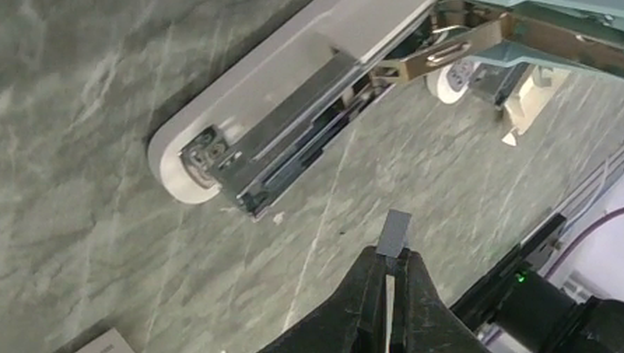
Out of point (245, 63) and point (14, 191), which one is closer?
point (14, 191)

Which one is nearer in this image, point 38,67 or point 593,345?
point 38,67

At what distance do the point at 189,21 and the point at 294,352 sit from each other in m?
0.106

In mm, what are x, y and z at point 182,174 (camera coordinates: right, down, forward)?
(-35, 0, 180)

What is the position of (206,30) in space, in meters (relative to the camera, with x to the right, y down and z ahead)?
(-0.027, -0.039, 0.170)

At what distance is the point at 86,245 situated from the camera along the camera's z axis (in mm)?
183

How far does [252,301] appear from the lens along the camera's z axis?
0.262 meters

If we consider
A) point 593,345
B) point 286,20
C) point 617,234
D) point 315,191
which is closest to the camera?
point 286,20

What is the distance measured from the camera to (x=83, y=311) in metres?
0.197

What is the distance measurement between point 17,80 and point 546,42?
14.0 cm

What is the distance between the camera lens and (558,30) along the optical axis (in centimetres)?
17.1

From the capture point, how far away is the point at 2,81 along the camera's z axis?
14.2 centimetres

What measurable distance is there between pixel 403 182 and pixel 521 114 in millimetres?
83

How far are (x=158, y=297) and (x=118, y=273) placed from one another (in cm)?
2.4

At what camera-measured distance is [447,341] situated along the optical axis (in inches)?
3.39

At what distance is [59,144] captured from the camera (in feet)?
0.523

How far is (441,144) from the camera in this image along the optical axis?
30.8 centimetres

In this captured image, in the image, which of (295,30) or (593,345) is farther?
(593,345)

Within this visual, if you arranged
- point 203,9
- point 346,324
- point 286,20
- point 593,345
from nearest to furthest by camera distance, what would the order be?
point 346,324
point 203,9
point 286,20
point 593,345

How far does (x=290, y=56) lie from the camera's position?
180 mm

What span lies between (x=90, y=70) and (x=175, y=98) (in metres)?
0.027

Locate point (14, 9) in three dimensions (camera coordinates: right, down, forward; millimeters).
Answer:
(-59, -34, 135)
